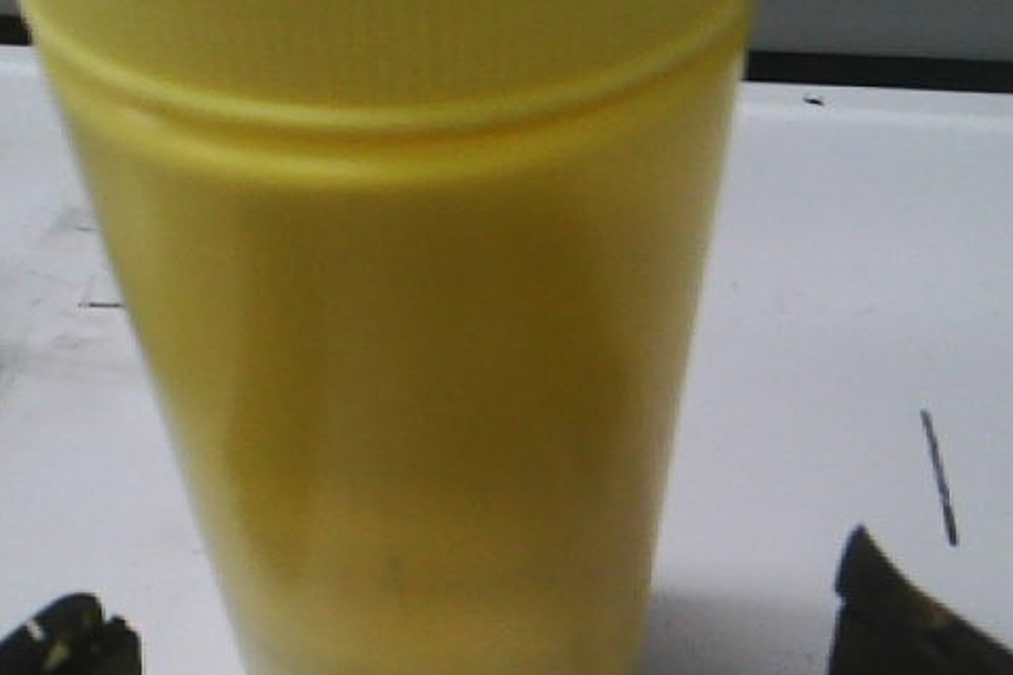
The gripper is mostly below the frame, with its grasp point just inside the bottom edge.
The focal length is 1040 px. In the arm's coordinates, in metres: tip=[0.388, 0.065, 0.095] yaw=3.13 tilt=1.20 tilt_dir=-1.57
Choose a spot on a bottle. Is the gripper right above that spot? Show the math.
Bottle: pixel (424, 316)
Spot straight below the gripper: (483, 661)
Offset right in the image ≈ -0.003 m
Offset up in the image ≈ 0.002 m
Image right, in the arm's axes = (cos(yaw), sin(yaw)) = (cos(3.13), sin(3.13)) = (-1.000, 0.012)
Image up, in the arm's axes = (-sin(yaw), cos(yaw)) = (-0.012, -1.000)
Move = offset right × image right + offset up × image up = -0.003 × (-1.000, 0.012) + 0.002 × (-0.012, -1.000) = (0.003, -0.002) m
Goal = tip + move = (0.388, 0.065) + (0.003, -0.002) = (0.391, 0.063) m
Length of the move = √(0.003² + (-0.002)²) = 0.004 m
Lined up (within 0.02 m)? 0.004 < 0.02, so yes
